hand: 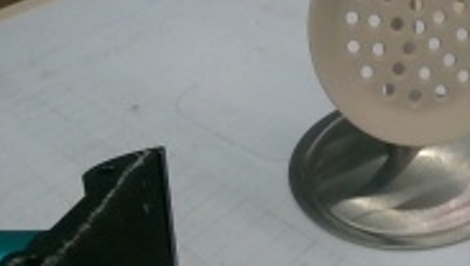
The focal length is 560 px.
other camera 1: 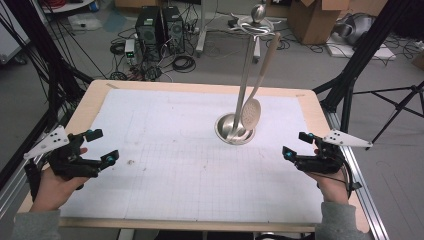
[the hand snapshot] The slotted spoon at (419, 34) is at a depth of 9.2 in.
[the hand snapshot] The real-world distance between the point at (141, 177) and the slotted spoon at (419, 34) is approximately 6.9 in.
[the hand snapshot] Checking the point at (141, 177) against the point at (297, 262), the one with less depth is the point at (141, 177).
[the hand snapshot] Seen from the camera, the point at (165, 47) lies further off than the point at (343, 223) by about 9.4 in.
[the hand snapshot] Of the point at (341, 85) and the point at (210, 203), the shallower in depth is the point at (341, 85).
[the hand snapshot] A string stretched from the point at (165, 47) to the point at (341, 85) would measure 12.6 in.
